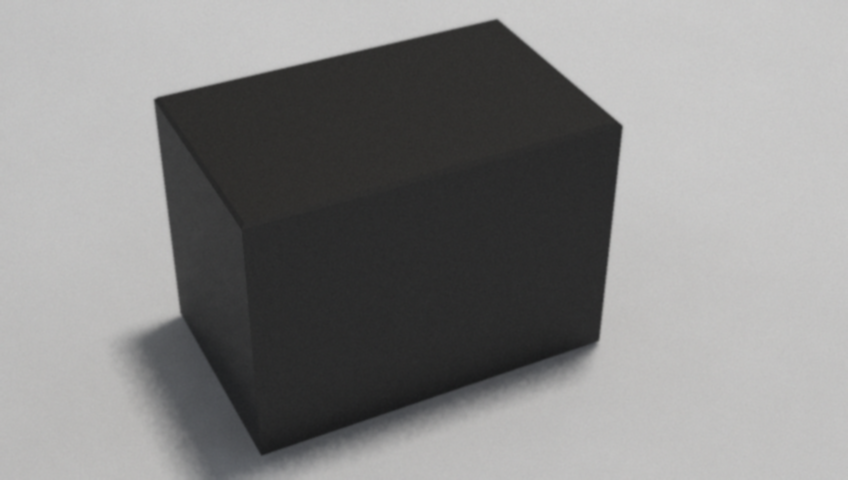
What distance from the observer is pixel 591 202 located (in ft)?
0.892

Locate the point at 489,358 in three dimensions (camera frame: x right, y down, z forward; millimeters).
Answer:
(14, 24, 283)

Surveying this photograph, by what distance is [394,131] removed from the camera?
26.1cm

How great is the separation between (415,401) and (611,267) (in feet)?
0.215

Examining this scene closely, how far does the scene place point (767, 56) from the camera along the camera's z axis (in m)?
0.402

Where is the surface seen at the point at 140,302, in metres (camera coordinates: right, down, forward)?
(-0.063, 0.014, 0.307)

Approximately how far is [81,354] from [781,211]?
17.0cm

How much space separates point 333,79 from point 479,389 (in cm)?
7.0

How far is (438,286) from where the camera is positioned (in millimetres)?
265

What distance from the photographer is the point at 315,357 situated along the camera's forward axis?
26.0 centimetres

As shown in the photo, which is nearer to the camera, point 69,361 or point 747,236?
point 69,361

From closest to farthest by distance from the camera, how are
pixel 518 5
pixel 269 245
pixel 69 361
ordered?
pixel 269 245, pixel 69 361, pixel 518 5

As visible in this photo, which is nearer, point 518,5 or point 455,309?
point 455,309

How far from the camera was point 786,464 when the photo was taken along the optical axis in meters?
0.268

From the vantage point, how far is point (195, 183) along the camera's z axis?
0.258m

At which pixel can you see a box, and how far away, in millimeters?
[386,225], 250 millimeters

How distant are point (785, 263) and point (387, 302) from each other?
0.359ft

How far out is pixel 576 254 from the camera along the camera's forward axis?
27.8cm
